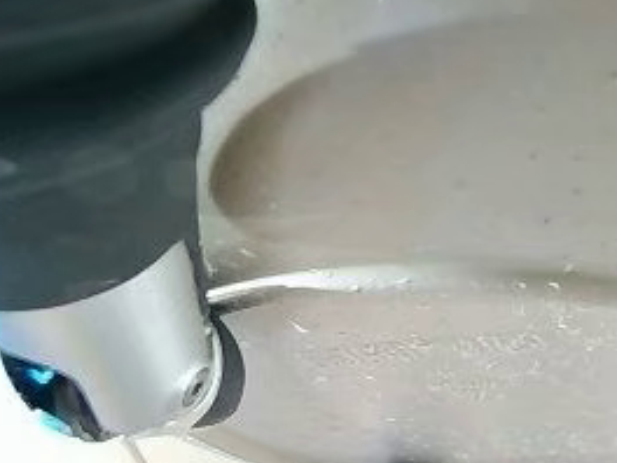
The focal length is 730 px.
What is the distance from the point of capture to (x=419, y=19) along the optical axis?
4.35 inches

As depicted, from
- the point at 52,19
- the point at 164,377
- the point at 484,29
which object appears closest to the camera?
the point at 52,19

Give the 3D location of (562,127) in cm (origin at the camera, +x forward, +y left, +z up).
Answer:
(11.6, -4.1, 1.7)

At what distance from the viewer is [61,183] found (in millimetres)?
86

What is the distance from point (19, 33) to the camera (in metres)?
0.067

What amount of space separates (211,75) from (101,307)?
0.149ft

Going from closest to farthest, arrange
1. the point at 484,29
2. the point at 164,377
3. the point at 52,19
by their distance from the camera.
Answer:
the point at 52,19 → the point at 484,29 → the point at 164,377

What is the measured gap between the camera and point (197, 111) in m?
0.088

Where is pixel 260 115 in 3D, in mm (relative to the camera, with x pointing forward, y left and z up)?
(131, 8, 20)

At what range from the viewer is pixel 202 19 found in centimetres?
7.8

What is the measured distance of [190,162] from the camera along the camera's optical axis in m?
0.099

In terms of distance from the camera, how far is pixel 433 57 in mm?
114

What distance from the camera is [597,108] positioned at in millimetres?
113

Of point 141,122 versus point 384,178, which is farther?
point 384,178

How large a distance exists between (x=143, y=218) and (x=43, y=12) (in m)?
0.037

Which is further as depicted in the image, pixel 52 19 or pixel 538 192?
pixel 538 192

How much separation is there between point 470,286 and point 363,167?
0.031m

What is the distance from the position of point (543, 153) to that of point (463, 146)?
0.013m

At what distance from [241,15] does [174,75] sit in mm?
10

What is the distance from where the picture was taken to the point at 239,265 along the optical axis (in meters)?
0.156

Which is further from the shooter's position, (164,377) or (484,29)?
(164,377)

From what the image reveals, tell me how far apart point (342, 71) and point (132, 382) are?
0.226 ft

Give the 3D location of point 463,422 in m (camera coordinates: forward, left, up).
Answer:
(0.225, -0.049, -0.059)
